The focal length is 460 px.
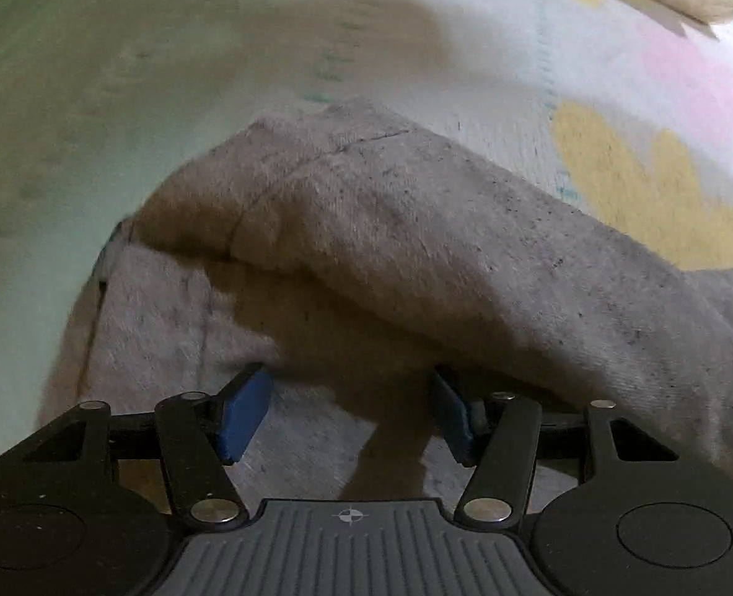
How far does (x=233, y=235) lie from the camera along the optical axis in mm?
150

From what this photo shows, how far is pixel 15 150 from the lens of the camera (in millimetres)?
222

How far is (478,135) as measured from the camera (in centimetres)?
26.7

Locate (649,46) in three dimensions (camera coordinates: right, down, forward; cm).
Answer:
(33.6, -28.6, 40.9)

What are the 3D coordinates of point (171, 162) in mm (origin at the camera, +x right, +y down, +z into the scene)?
(-105, -73, 227)

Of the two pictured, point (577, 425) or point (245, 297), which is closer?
point (577, 425)

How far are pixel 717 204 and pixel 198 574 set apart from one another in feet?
1.240

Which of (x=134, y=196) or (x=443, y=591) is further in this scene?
(x=134, y=196)

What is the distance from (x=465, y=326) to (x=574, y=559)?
0.087 metres

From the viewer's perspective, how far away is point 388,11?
348 mm

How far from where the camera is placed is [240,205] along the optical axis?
14.6cm

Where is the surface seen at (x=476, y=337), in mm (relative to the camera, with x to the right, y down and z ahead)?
(32, 12, 133)

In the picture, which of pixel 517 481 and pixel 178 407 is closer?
pixel 517 481

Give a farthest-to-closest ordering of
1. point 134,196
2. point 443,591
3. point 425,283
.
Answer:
point 134,196 → point 425,283 → point 443,591

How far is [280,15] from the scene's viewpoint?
0.327 meters

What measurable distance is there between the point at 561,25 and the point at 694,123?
169mm

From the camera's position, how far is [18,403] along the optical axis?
0.150 meters

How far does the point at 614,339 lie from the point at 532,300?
33mm

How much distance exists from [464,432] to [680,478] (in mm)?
50

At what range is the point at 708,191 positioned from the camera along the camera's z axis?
0.278m

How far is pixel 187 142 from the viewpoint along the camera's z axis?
0.777 feet

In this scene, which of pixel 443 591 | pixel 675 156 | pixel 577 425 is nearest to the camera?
pixel 443 591

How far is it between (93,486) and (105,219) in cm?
18.2
